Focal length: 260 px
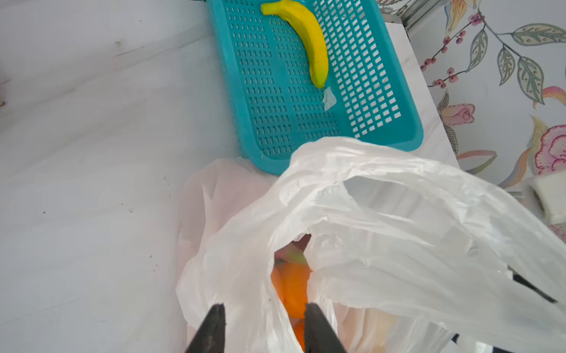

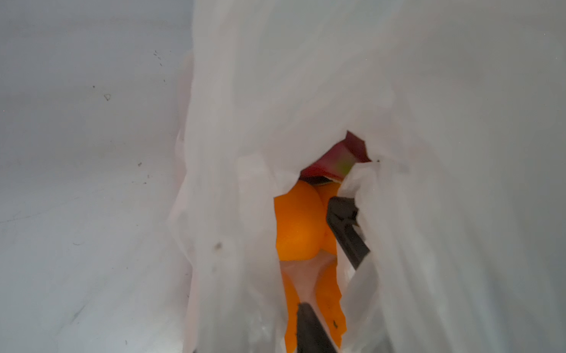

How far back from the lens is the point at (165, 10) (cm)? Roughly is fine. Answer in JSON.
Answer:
{"result_cm": 20}
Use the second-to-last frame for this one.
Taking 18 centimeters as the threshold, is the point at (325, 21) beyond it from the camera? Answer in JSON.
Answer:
{"result": true}
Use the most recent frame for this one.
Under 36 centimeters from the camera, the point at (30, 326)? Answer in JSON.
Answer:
{"result": true}
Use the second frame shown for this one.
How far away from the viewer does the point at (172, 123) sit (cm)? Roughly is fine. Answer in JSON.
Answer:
{"result_cm": 20}
